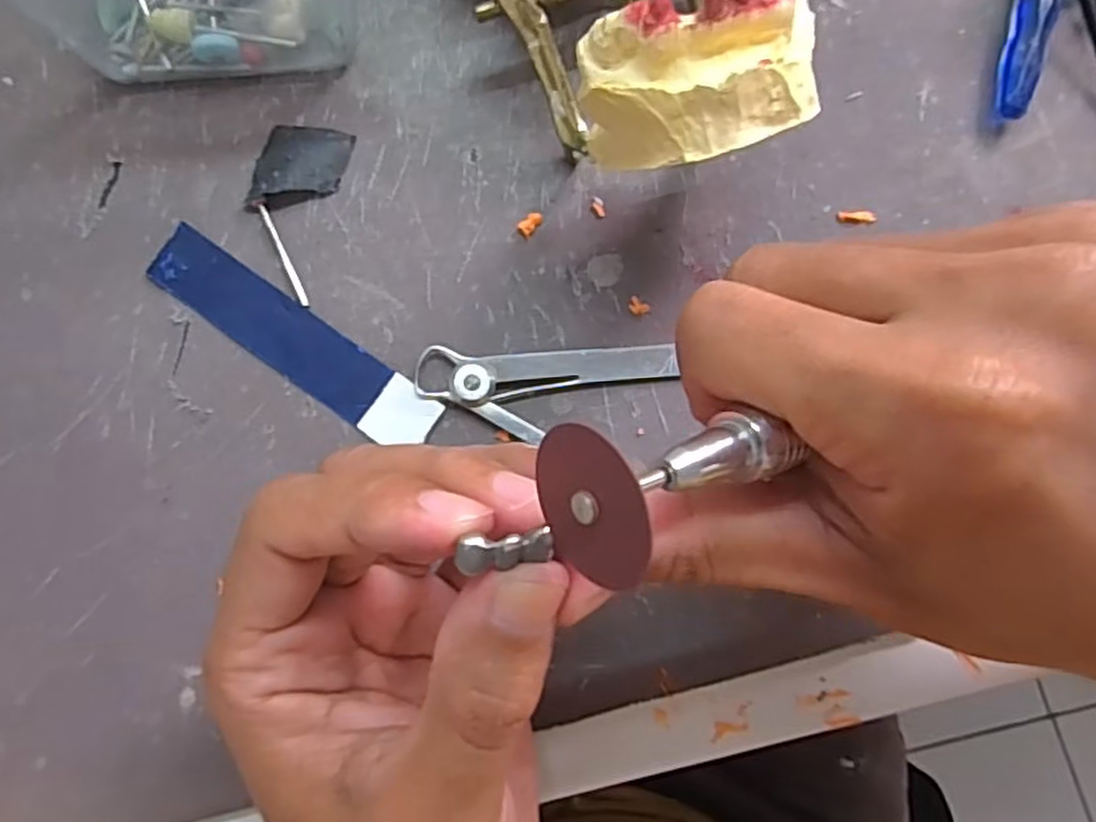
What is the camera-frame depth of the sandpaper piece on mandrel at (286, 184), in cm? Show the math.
Opposite edges: (345, 132), (298, 302)
Actual size across the line of sight ≈ 5.6 cm
Size in pixels = √((345 − 298)² + (302 − 132)²) = 176 px
Focal length ≈ 740 px
Distance = focal length × actual size / size in pixels = 740 × 5.6 / 176 = 23.5 cm
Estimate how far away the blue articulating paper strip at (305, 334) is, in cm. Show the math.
Opposite edges: (162, 246), (427, 439)
Actual size across the line of sight ≈ 10.1 cm
Size in pixels = √((427 − 162)² + (439 − 246)²) = 328 px
Distance = focal length × actual size / size in pixels = 740 × 10.1 / 328 = 22.8 cm
